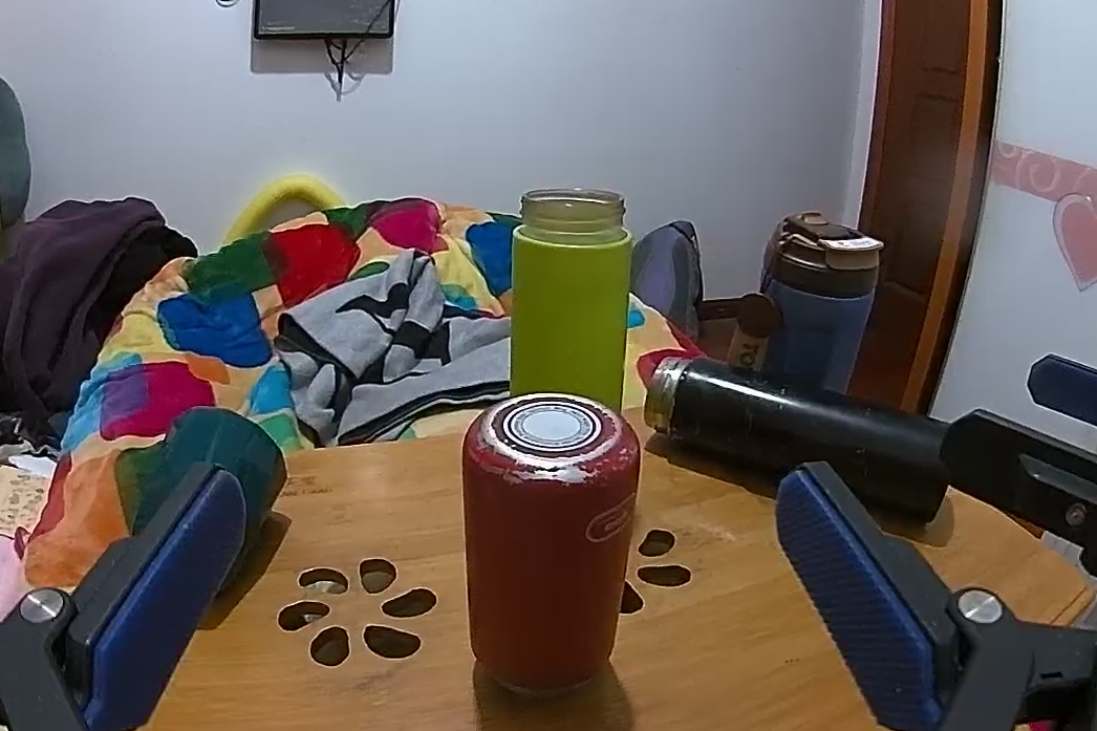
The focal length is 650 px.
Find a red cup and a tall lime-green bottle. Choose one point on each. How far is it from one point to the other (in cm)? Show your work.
Red cup: at (550, 461), depth ≈ 19.3 cm
Tall lime-green bottle: at (573, 249), depth ≈ 31.0 cm
Difference in the image plane ≈ 7.4 cm
Depth difference = 31.0 − 19.3 = 11.7 cm
Total distance = √(difference in the image plane² + depth difference²) = √(7.4² + 11.7²) = 13.8 cm
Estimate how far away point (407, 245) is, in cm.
99.3
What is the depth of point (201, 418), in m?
0.314
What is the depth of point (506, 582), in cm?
20.4
